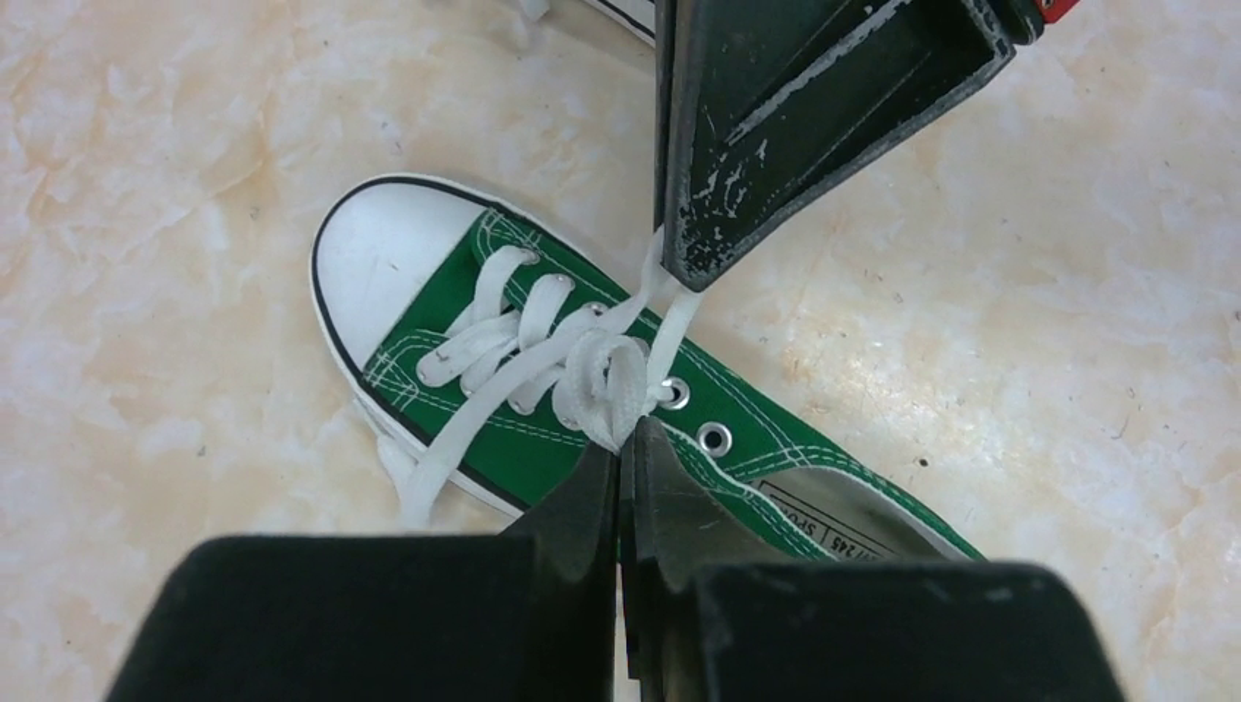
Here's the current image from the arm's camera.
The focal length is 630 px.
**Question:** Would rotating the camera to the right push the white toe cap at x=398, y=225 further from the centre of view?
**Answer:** Yes

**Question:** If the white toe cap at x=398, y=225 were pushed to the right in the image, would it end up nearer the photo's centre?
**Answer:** Yes

